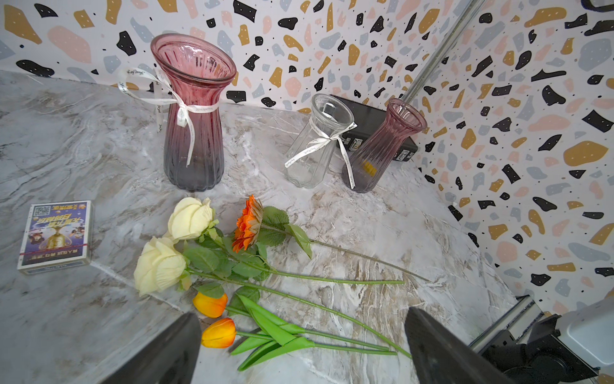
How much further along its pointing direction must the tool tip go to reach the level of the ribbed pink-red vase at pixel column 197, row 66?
Still 27.8cm.
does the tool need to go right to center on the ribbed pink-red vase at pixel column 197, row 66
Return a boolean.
false
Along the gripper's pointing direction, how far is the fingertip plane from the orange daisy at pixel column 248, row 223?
22.2cm more.
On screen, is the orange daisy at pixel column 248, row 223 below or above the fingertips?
The orange daisy at pixel column 248, row 223 appears above the fingertips in the shot.
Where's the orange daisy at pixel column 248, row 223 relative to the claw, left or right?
The answer is left.
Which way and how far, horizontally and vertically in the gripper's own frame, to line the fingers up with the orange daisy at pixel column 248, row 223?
It's 8.6cm to the left and 9.4cm down in the gripper's frame.
